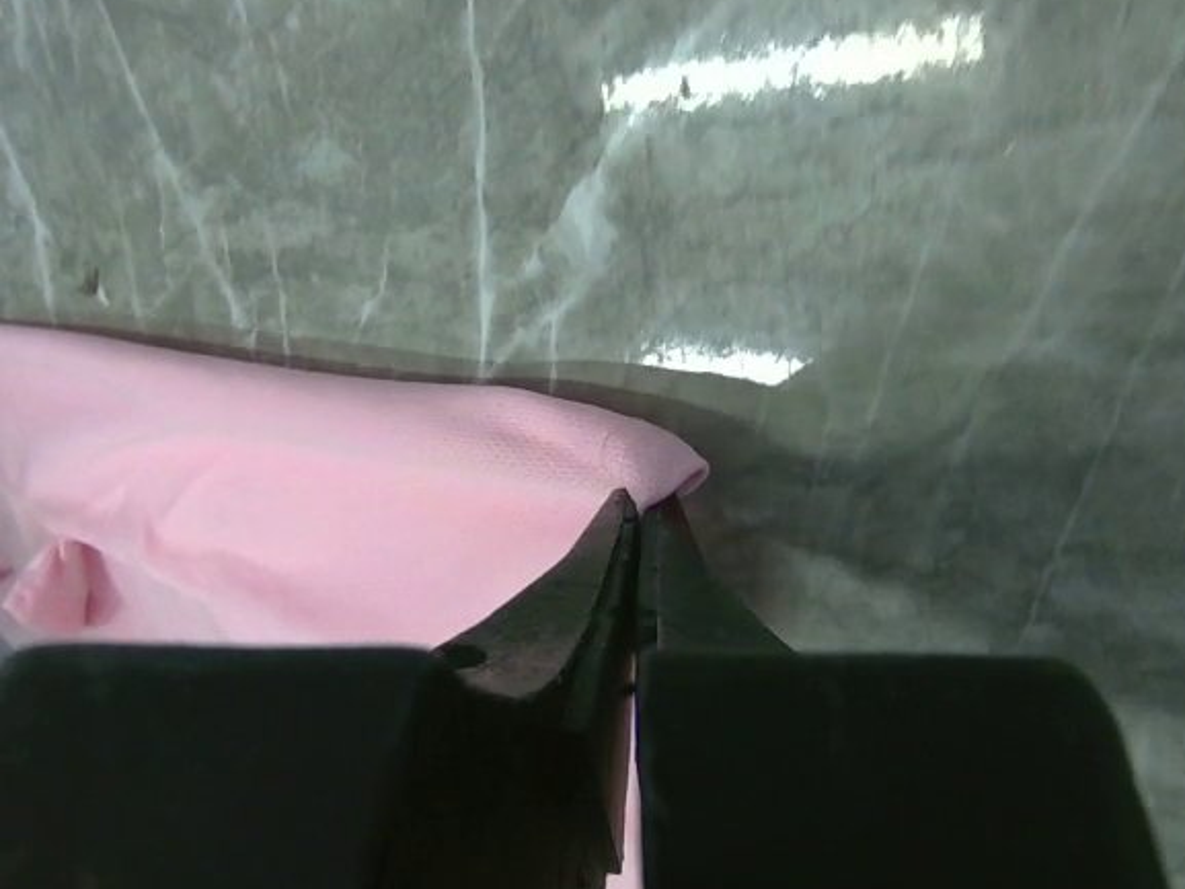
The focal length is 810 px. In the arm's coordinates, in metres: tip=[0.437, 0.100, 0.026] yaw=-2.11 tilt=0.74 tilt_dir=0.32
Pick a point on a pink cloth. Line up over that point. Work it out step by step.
Pink cloth: at (194, 499)
Spot straight below the gripper: (680, 482)
Gap right in the image: about -0.188 m
Gap up in the image: about -0.059 m
Image right, in the arm's axes = (cos(yaw), sin(yaw)) = (cos(-2.11), sin(-2.11)) = (-0.513, -0.858)
Image up, in the arm's axes = (-sin(yaw), cos(yaw)) = (0.858, -0.513)
Move = gap right * image right + gap up * image up = -0.188 * (-0.513, -0.858) + (-0.059) * (0.858, -0.513) = (0.046, 0.192) m
Target = tip + move = (0.437, 0.100) + (0.046, 0.192) = (0.483, 0.292) m
Length of the move = sqrt(0.046^2 + 0.192^2) = 0.197 m
Already lined up (within 0.02 m)? 0.197 >= 0.02, so no
